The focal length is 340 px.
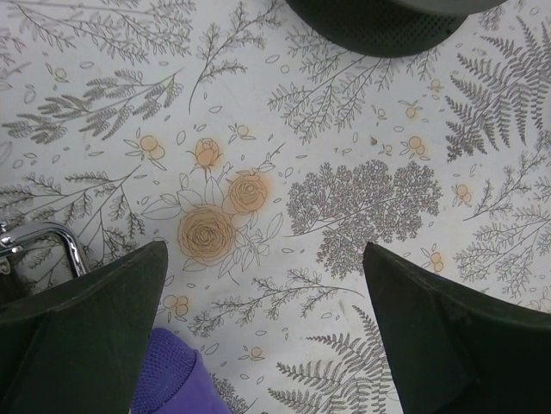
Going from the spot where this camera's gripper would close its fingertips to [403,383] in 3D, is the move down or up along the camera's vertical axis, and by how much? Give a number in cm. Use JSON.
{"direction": "down", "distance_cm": 3.8}

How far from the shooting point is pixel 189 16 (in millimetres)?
228

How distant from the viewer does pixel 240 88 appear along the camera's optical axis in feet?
0.78

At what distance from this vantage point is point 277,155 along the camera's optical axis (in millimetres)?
244

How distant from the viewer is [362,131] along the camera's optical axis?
25.9cm

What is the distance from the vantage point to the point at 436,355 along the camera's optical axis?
87 millimetres

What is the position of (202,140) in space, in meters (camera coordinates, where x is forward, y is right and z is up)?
(0.232, -0.045, 0.048)

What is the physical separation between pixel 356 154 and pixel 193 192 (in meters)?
0.13

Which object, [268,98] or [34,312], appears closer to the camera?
[34,312]

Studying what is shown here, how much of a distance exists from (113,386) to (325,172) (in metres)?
0.20

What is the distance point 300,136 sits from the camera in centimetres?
24.8

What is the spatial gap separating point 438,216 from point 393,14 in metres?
0.16

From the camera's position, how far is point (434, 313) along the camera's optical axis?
8.8 centimetres

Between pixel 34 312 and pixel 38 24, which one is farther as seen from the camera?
pixel 38 24

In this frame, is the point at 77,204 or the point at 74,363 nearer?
the point at 74,363

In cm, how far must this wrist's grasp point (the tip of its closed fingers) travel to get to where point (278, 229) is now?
9.7

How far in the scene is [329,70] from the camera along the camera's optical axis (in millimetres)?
252

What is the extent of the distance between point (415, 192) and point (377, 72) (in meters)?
0.10

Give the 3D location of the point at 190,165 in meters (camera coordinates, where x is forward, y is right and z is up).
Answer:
(0.230, -0.053, 0.031)

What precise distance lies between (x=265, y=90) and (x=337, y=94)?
0.184 feet

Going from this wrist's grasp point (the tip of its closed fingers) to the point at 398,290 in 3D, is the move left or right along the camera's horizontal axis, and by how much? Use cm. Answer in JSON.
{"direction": "right", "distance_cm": 4.4}

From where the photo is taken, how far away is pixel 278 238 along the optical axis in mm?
246

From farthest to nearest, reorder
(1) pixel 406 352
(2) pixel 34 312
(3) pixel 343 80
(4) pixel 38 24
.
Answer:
(3) pixel 343 80 → (4) pixel 38 24 → (1) pixel 406 352 → (2) pixel 34 312

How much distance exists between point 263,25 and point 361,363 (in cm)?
26.4

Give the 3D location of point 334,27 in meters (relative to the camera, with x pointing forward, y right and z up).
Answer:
(0.249, 0.049, 0.136)

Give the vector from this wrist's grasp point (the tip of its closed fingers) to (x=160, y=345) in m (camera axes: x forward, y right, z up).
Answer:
(0.045, -0.061, -0.060)

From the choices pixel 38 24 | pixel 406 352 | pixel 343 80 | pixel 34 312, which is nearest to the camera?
pixel 34 312
